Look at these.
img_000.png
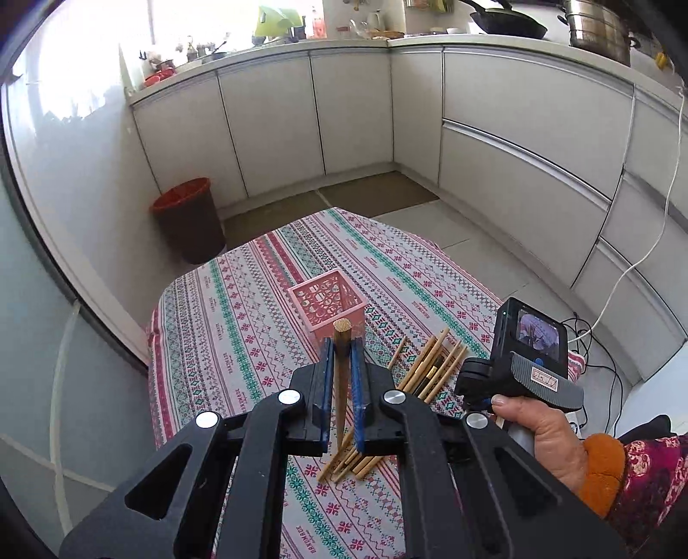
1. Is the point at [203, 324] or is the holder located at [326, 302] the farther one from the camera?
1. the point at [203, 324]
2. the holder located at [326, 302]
1
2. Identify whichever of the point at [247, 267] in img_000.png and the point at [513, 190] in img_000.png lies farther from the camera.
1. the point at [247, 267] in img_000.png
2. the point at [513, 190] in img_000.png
2
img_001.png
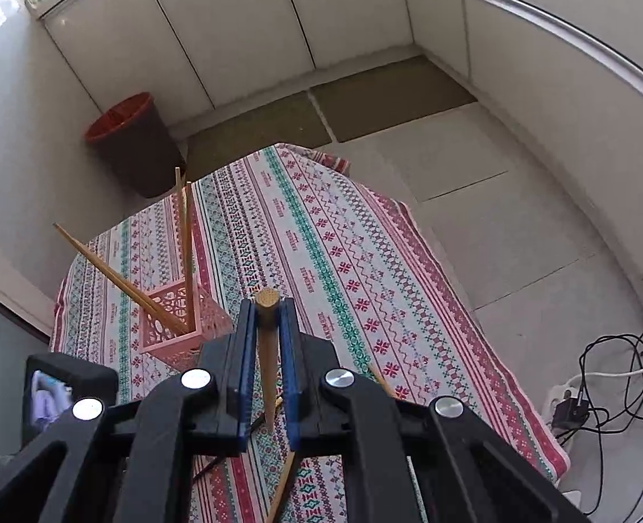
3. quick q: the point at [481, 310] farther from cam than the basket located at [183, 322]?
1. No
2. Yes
2
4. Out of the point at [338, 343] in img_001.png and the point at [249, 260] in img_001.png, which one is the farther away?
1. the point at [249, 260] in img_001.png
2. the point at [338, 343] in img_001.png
1
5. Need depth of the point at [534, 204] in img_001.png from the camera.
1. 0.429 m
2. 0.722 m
2
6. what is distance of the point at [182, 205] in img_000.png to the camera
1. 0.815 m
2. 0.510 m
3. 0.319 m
1
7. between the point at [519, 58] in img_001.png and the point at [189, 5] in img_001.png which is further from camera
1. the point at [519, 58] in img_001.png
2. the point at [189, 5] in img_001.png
2
